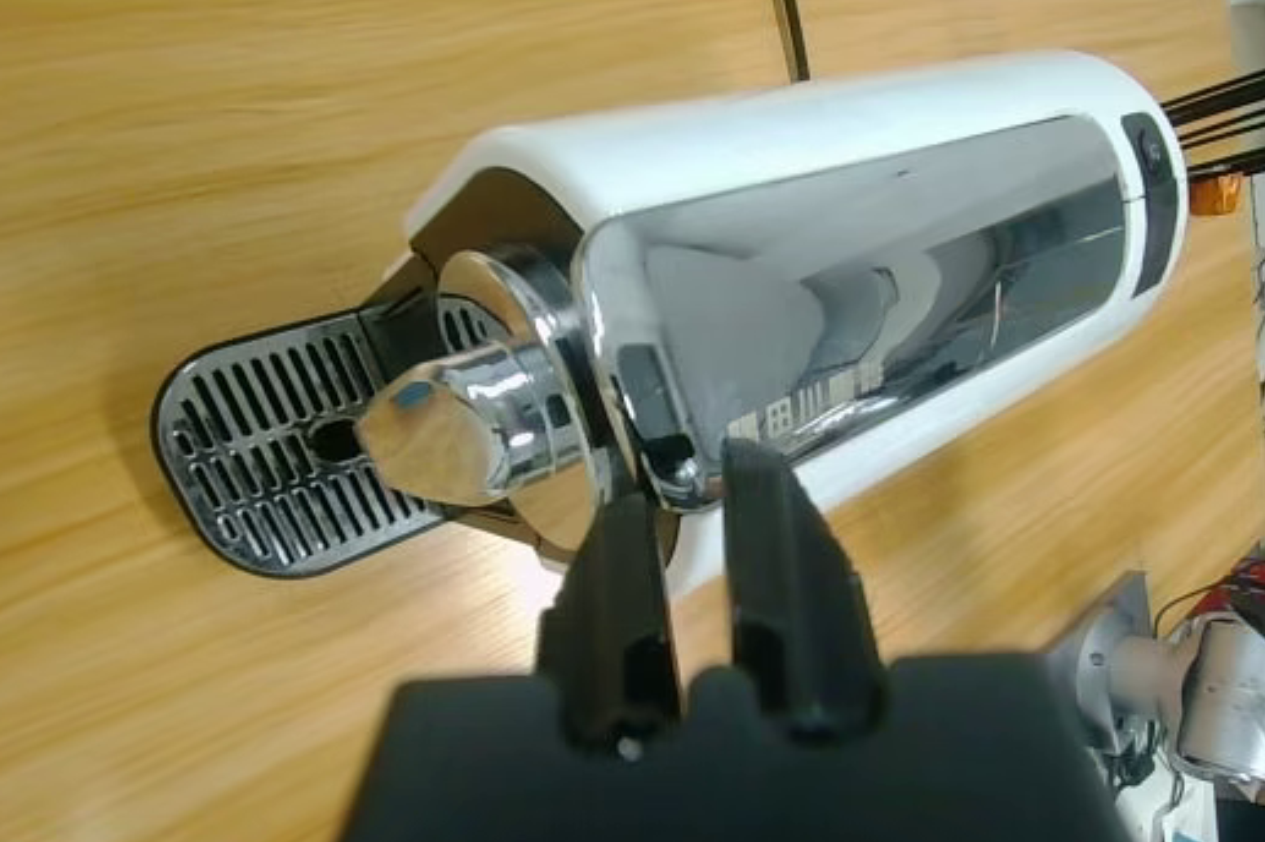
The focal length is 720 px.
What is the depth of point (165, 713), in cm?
26.1
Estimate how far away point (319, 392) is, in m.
0.258
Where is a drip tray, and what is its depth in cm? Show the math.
Position in the image: (272, 476)
Opposite edges: (236, 341), (335, 565)
Size in pixels = √((335 − 236)² + (565 − 341)²) = 245 px
Real size ≈ 8.3 cm
Distance from the camera = focal length × real size / size in pixels = 720 × 8.3 / 245 = 24.4 cm
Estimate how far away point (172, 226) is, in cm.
25.0
